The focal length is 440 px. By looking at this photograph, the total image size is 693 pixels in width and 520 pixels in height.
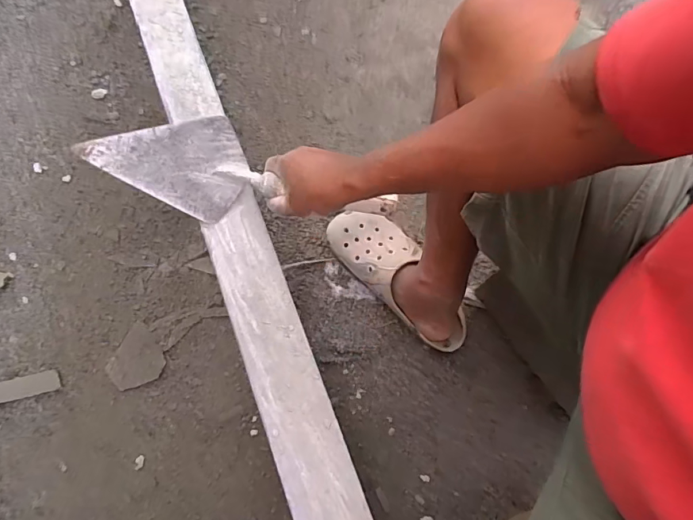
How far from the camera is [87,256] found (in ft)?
2.430

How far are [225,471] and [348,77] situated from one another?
729 mm

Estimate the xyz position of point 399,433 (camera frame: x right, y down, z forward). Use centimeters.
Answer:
(8.2, 27.1, 69.4)

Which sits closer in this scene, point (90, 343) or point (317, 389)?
point (317, 389)

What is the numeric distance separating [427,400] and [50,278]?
25.53 inches

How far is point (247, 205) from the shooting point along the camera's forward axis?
22.19 inches

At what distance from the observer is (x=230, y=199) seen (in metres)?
0.558

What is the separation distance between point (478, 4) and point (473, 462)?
2.019 ft

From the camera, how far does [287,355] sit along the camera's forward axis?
0.508m

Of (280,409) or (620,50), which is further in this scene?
(280,409)

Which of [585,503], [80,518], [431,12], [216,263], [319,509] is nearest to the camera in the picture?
[585,503]

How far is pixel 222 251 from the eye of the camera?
1.801 ft

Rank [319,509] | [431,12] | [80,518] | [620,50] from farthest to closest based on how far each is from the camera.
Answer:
1. [431,12]
2. [80,518]
3. [319,509]
4. [620,50]

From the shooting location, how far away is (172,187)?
1.750 feet

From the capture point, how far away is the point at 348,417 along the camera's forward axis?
2.263ft

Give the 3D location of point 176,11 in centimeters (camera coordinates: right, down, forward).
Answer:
(-26.5, -38.7, 68.6)

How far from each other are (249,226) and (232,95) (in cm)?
41.5

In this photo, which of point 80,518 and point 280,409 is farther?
point 80,518

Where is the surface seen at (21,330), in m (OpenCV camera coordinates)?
(-0.515, 0.112, 0.692)

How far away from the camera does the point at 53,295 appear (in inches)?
28.00

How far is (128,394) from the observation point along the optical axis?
0.673 meters

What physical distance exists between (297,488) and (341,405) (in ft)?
0.777

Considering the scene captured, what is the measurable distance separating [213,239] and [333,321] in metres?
0.273
